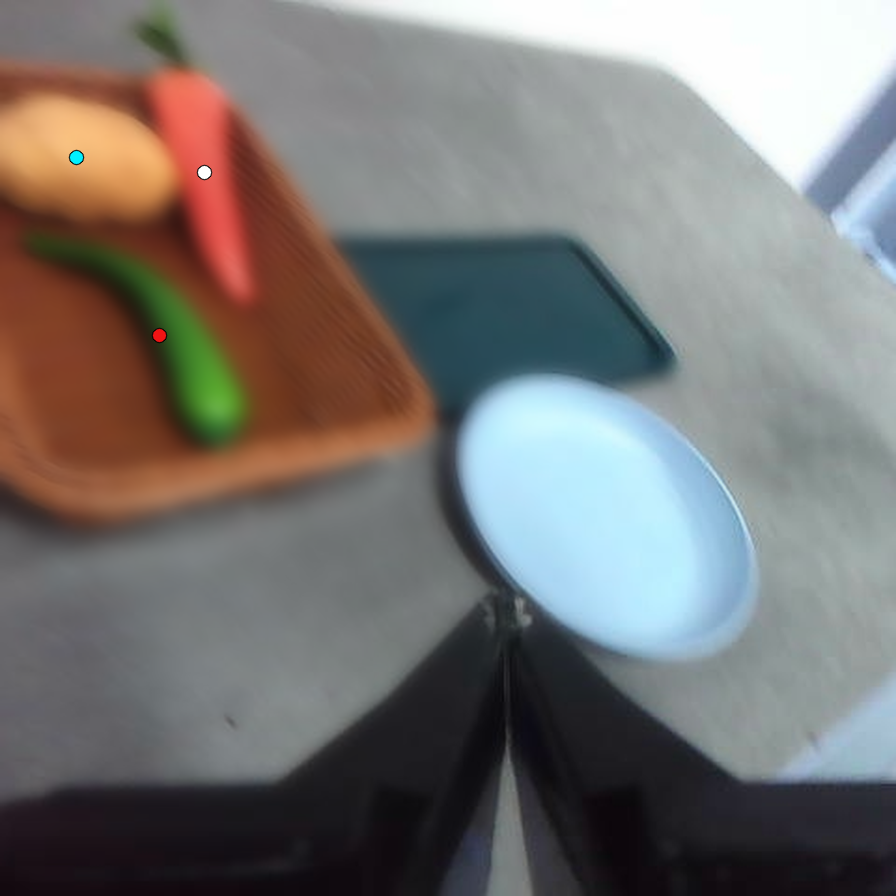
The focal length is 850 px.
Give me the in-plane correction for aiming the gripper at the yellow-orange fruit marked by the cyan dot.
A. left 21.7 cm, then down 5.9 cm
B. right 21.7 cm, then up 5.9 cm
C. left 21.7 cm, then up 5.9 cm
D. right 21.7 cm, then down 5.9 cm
C
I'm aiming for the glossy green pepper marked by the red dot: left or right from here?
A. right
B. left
B
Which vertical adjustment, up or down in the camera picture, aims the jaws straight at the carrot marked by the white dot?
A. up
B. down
A
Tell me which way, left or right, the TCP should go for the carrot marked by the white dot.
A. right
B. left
B
